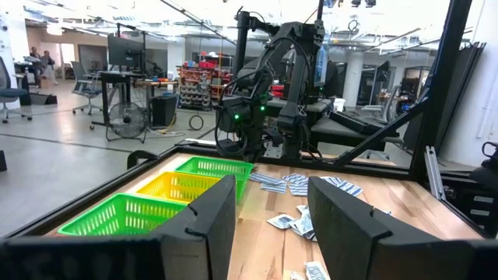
### gripper too close to the white packet at (281, 221). which way should it move sideways, left or right?
(A) left
(B) right
(A)

### Looking across the image horizontally, which side of the green basket at (128, 215) are the gripper fingers on?
(A) left
(B) right
(B)

